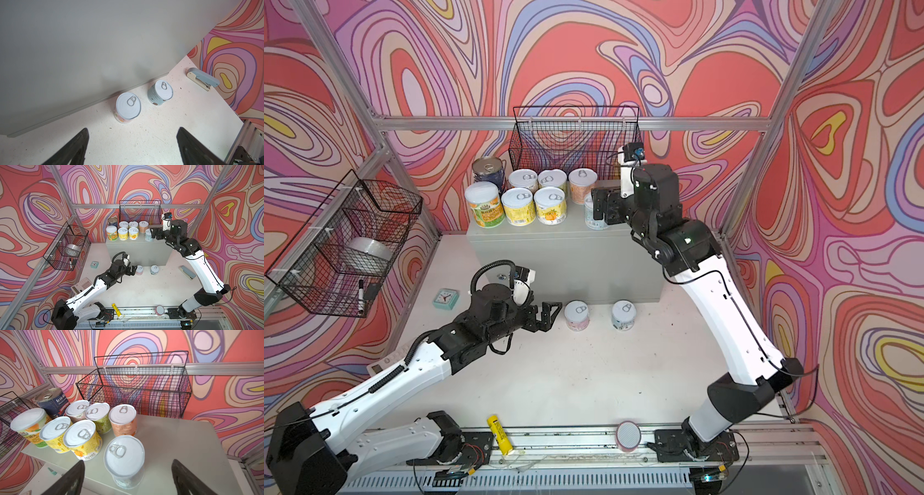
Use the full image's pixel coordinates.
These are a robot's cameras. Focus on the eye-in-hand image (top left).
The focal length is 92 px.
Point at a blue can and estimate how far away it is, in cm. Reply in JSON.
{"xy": [159, 92], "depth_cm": 32.1}
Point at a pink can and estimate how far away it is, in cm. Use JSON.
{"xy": [128, 107], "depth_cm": 26.1}
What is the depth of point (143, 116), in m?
0.33
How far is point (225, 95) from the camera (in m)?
0.56
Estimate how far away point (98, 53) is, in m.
0.13
